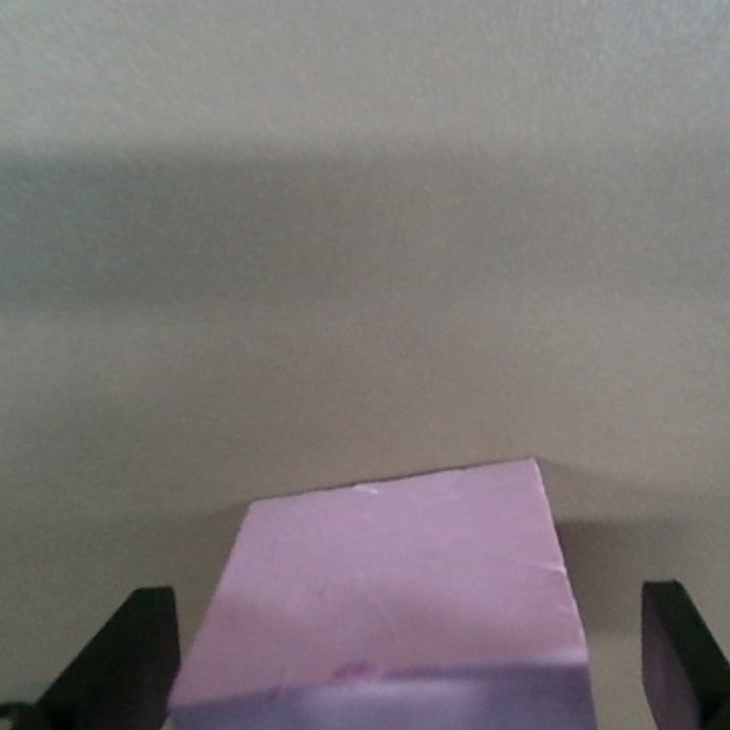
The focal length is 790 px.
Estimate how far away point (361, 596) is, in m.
0.131
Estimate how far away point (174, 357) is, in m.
0.159
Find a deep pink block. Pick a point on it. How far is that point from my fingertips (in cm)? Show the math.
Where the fingertips would meet: pixel (411, 594), depth ≈ 16.4 cm
Deep pink block: pixel (388, 645), depth ≈ 11.8 cm
Forward = object depth − fingertip depth = 11.8 − 16.4 = -4.6 cm
Right of the fingertips ≈ 0.0 cm
Down from the fingertips ≈ -0.9 cm
Distance = √(forward² + right² + down²) = √((-4.6)² + 0.0² + (-0.9)²) = 4.7 cm
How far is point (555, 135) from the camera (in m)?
0.148
